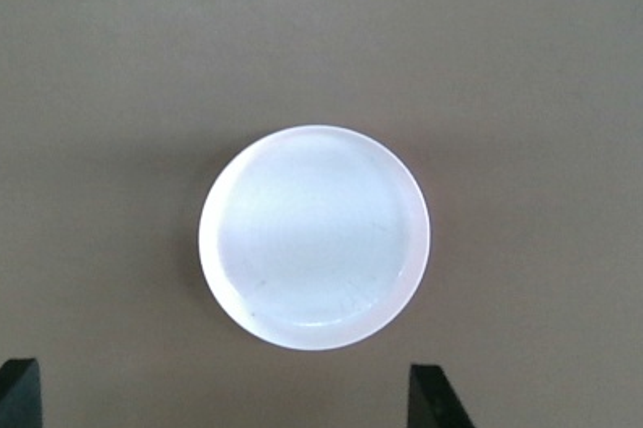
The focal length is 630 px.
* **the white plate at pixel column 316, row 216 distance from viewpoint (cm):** 51.5
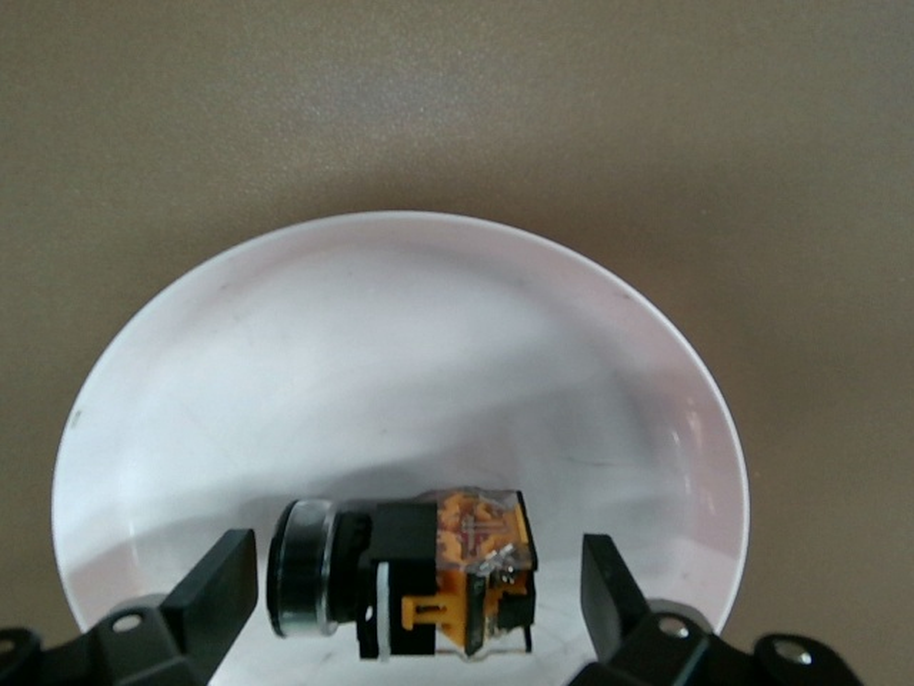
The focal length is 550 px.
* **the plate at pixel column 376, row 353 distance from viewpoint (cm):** 14.9
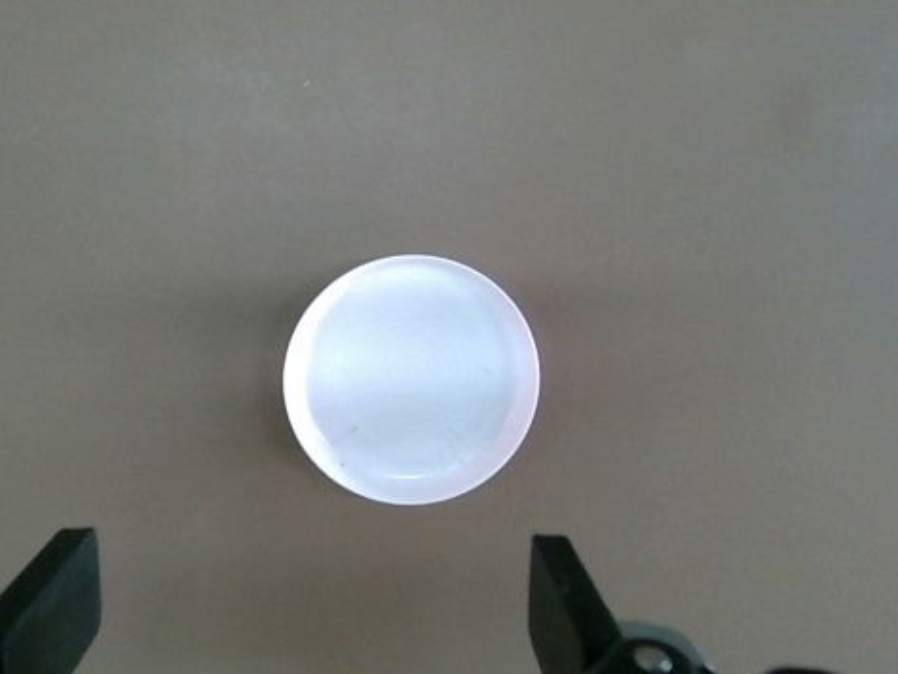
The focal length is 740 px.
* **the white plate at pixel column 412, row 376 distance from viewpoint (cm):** 54.6
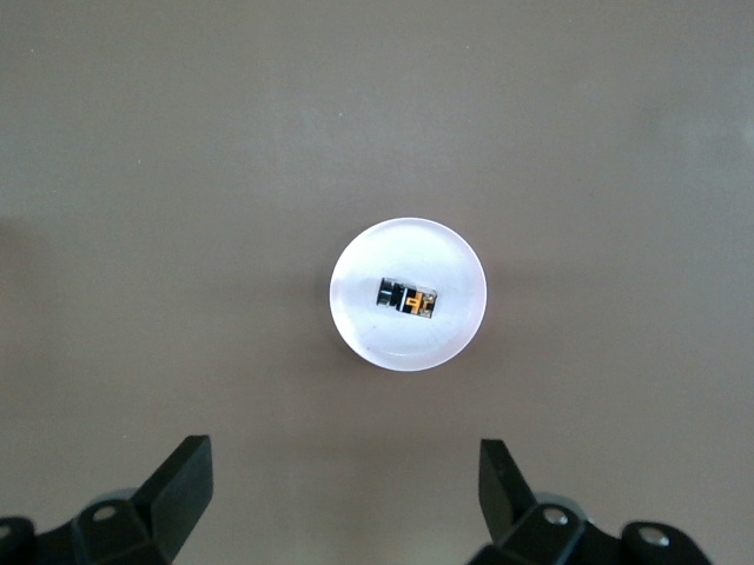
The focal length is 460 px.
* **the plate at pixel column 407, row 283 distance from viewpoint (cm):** 55.2
